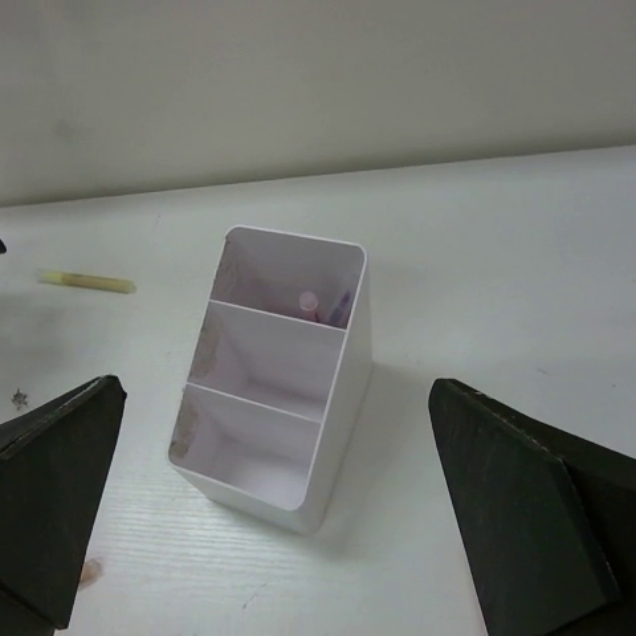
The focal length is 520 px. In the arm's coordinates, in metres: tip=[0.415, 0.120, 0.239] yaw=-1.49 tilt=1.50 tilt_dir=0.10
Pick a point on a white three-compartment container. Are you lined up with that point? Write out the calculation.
White three-compartment container: pixel (278, 378)
Spot straight below the gripper: (347, 562)
Error right in the picture ~ -0.039 m
Error up in the picture ~ 0.124 m
Picture right, in the arm's axes = (cos(yaw), sin(yaw)) = (cos(-1.49), sin(-1.49)) = (0.081, -0.997)
Picture up, in the arm's axes = (-sin(yaw), cos(yaw)) = (0.997, 0.081)
Move = error right * picture right + error up * picture up = -0.039 * (0.081, -0.997) + 0.124 * (0.997, 0.081) = (0.120, 0.049) m
Goal = tip + move = (0.415, 0.120) + (0.120, 0.049) = (0.535, 0.169) m
Length of the move = sqrt(0.120**2 + 0.049**2) = 0.130 m
Lined up (within 0.02 m)? 0.130 >= 0.02, so no
